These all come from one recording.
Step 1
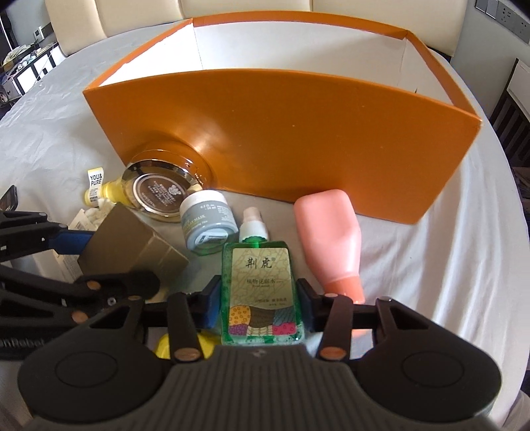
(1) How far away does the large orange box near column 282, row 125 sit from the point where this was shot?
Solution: 145 millimetres.
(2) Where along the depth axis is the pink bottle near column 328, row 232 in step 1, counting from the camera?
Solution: 157 millimetres.
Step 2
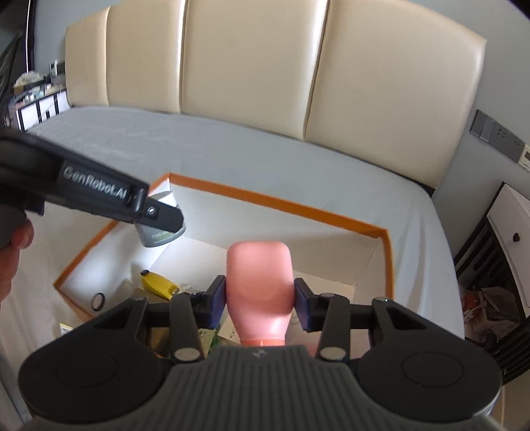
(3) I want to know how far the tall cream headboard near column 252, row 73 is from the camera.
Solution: 656 millimetres.
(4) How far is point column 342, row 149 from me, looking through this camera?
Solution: 697 millimetres.
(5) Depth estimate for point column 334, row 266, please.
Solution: 324 millimetres.
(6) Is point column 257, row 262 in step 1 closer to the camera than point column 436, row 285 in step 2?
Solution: Yes.
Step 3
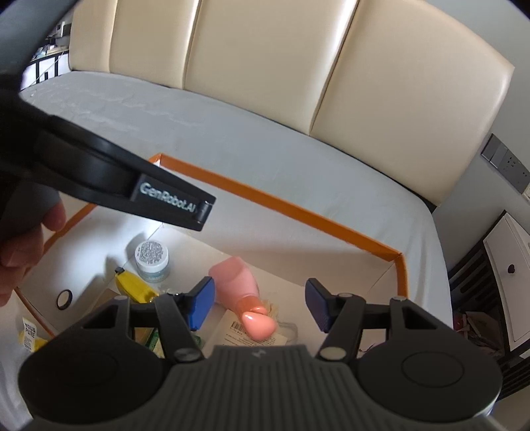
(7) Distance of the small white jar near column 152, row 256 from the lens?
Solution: 256 millimetres.
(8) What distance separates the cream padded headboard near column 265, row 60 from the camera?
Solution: 594 millimetres.
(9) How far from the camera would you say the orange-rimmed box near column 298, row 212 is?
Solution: 247 millimetres.
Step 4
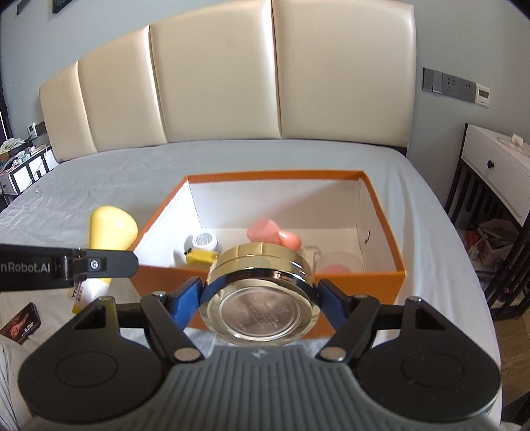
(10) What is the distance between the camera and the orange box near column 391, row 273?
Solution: 193 millimetres.
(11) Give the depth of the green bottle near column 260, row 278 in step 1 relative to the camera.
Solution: 130 millimetres.
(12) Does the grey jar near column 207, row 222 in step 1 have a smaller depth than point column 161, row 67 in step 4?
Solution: Yes.
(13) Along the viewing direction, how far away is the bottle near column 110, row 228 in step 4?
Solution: 143 millimetres.
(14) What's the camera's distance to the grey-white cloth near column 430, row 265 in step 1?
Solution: 171 millimetres.
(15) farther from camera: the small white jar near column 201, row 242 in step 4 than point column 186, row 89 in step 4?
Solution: No.
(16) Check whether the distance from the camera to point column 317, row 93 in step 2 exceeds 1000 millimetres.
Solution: No.
